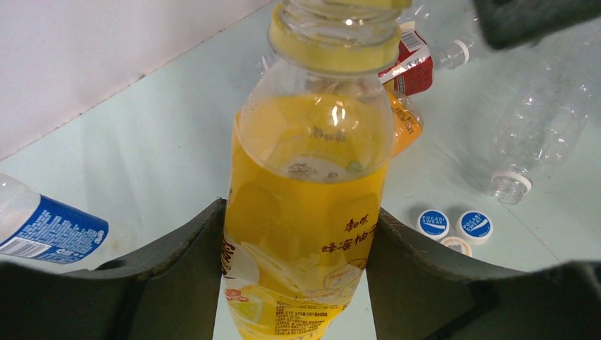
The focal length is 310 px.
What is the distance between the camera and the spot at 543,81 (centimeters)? approximately 34.9 centimeters
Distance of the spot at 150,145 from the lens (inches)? approximately 18.8 inches
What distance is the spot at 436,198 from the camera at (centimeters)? approximately 31.9 centimeters
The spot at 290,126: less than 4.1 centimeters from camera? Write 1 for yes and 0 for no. 0
